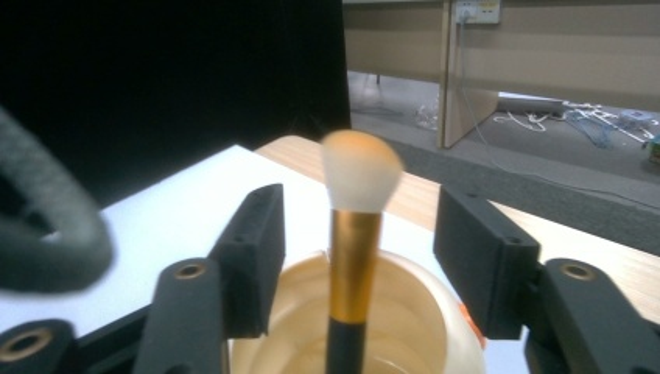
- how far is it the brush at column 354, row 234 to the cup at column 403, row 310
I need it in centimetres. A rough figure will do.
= 6
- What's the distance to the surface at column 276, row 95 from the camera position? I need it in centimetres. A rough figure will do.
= 105
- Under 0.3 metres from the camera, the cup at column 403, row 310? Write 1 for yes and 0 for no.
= 1
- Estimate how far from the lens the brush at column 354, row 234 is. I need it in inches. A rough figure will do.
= 5
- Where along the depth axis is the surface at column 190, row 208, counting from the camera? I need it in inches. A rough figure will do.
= 15
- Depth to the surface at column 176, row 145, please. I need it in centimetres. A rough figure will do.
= 78
